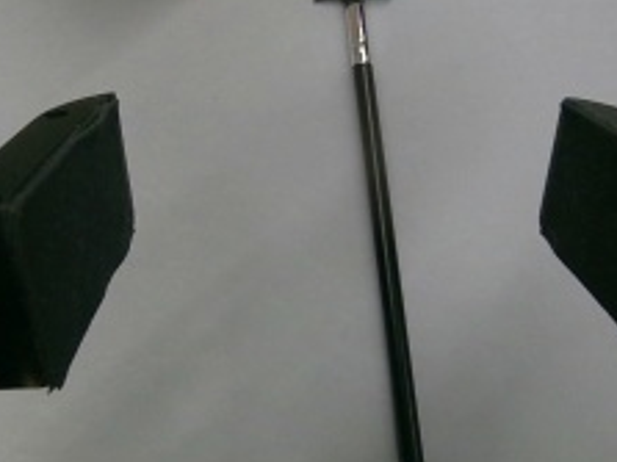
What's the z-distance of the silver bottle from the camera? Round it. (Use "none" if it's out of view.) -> none
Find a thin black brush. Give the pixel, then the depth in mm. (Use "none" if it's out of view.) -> (x=383, y=244), 170 millimeters
